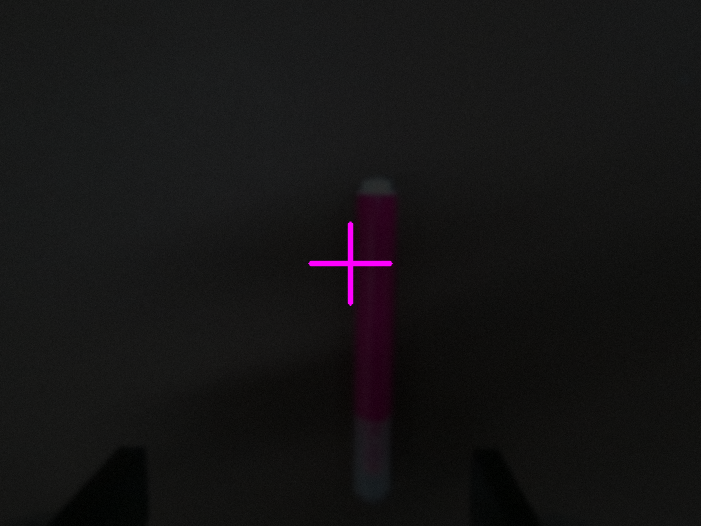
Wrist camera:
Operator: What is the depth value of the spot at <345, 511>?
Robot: roughly 24.0 cm
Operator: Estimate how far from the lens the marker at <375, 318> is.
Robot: roughly 21.6 cm
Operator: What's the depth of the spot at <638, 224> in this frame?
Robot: roughly 23.1 cm
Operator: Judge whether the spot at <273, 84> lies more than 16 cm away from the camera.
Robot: yep
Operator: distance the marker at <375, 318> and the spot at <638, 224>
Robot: roughly 11.9 cm
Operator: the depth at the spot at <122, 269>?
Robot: roughly 21.4 cm
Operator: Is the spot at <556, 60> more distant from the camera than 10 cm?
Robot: yep
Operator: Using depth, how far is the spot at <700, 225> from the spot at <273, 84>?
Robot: roughly 18.8 cm
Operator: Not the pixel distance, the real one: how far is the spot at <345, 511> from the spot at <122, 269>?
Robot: roughly 14.0 cm
